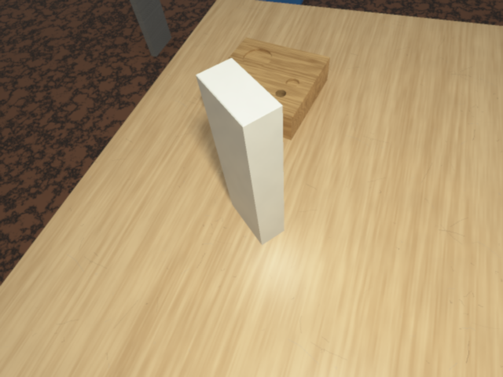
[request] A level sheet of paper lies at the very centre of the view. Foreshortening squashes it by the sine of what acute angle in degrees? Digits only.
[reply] 57
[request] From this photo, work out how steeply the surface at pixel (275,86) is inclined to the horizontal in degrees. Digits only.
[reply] 1
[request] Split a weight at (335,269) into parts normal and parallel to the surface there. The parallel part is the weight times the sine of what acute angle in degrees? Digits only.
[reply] 0
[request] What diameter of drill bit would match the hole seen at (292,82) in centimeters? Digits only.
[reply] 2
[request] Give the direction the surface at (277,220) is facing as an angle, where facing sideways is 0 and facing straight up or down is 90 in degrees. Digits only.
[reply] 0
